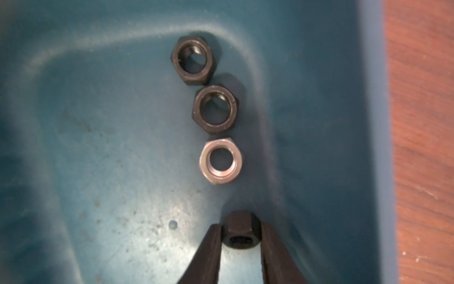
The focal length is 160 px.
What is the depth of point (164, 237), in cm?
10.4
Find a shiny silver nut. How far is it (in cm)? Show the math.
Location: (218, 176)
Edge pixels: (199, 165), (242, 157)
Apparent size = sqrt((242 - 199)^2 + (165 - 157)^2) = 44 px
Actual size: about 2.5 cm
Distance = focal length * actual size / apparent size = 160 * 2.5 / 44 = 9.1 cm
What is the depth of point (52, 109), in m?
0.094
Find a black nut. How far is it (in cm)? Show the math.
Location: (242, 226)
Edge pixels: (221, 229), (261, 229)
Apparent size = 261 - 221 = 40 px
Actual size: about 2.1 cm
Distance = focal length * actual size / apparent size = 160 * 2.1 / 40 = 8.4 cm
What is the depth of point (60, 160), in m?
0.097
